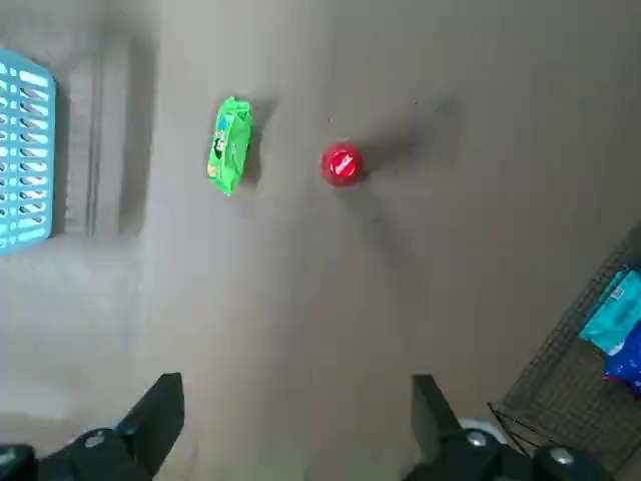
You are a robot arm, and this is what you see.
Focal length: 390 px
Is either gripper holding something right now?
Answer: No, both grippers are empty.
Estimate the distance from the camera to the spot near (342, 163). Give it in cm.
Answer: about 37.6cm
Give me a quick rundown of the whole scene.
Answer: A plain greyish tabletop is seen from above, with a green packet and a round red item lying near the upper middle. A light blue plastic basket is at the left edge, and a dark mesh basket with teal and blue packets is at the right. Two black gripper parts reach in from the bottom edge.
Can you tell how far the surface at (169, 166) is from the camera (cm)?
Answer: about 56.8cm
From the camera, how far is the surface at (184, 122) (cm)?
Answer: about 55.5cm
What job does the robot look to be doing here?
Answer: It looks like it's sorting or picking up small packaged items from the table and putting them into a container.
